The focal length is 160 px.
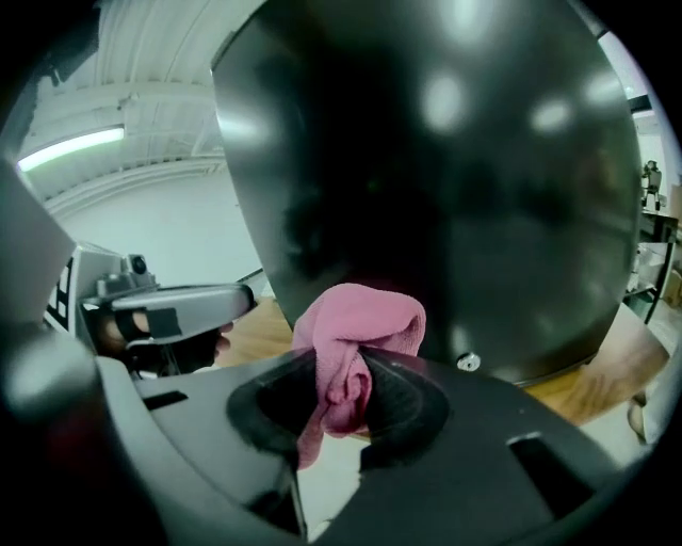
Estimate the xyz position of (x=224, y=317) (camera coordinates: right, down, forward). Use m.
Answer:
(-0.080, 0.034, 0.098)

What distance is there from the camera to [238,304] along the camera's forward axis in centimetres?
10.4

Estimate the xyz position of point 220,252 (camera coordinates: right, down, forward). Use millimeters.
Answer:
(-2191, -312, 2617)

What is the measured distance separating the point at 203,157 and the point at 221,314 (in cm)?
324.8

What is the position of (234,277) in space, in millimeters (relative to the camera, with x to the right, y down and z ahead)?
(-2011, 173, 2854)

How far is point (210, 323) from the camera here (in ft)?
0.299

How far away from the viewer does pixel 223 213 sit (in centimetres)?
264.9

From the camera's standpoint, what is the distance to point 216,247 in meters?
2.560

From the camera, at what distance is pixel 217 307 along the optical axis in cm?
9.3

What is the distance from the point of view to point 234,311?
0.103 meters

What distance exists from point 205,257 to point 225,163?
176.8 centimetres

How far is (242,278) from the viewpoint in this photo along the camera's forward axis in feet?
9.811

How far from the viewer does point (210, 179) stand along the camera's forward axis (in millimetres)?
2354

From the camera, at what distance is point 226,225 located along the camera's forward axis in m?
2.713
